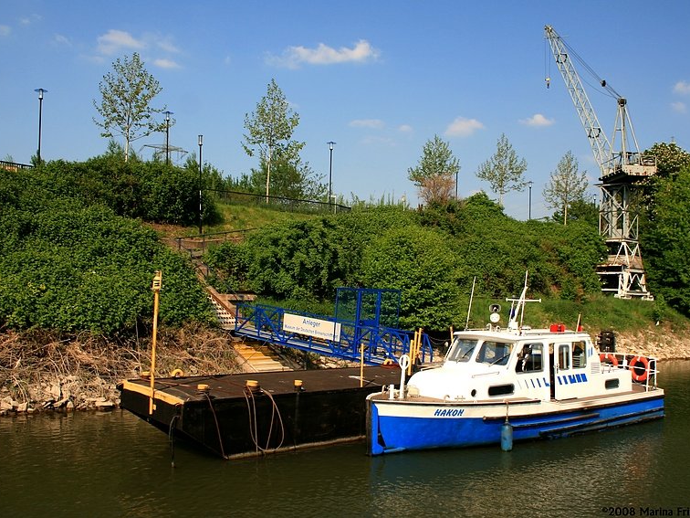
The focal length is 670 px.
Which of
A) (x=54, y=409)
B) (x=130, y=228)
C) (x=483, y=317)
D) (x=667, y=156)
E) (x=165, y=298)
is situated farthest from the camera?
(x=667, y=156)

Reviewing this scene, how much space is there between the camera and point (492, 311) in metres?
19.4

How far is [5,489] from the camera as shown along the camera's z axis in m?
13.6

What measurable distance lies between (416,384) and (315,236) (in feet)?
47.5

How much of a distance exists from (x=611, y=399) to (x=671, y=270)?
3471cm

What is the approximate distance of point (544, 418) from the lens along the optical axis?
18.0 meters

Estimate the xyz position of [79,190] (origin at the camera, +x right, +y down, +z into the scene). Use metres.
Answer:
(-13.98, -3.61, 35.32)

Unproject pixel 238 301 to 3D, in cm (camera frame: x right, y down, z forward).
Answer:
(-448, 177, 2815)

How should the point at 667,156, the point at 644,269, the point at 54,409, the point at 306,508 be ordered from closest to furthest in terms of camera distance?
the point at 306,508 < the point at 54,409 < the point at 644,269 < the point at 667,156

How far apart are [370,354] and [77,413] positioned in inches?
372

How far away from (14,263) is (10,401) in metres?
6.26

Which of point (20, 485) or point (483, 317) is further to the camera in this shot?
point (483, 317)

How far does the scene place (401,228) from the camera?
3516 centimetres

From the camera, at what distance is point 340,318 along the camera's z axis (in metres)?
27.5

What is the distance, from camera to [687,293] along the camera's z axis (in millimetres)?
47983

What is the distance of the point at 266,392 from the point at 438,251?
57.9 feet

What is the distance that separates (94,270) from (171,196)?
15.3 meters

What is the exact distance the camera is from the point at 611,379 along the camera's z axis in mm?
20531

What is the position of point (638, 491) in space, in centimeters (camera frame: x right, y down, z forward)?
(642, 510, 1455)

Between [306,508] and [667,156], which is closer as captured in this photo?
[306,508]

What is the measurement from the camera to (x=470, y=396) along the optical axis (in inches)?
672

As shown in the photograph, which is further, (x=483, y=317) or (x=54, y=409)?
(x=483, y=317)

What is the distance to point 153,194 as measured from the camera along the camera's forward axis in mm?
38796
